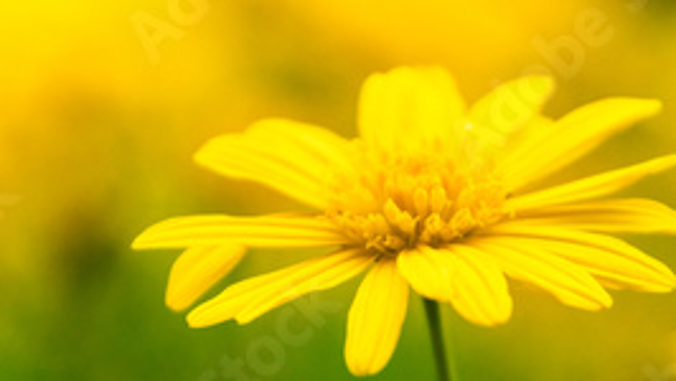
**So how long's the flower disc floret at pixel (415,199)? A rough figure will do.**
16 millimeters.

**How long is the yellow flower at pixel (425,212) please?
(1) 49 millimeters (2) 136 millimeters (3) 82 millimeters (4) 227 millimeters**
1

**I'm wondering how far the yellow petal at pixel (242,232) is from the flower disc floret at pixel (415,199). A rough figure will do.**
17 millimeters.

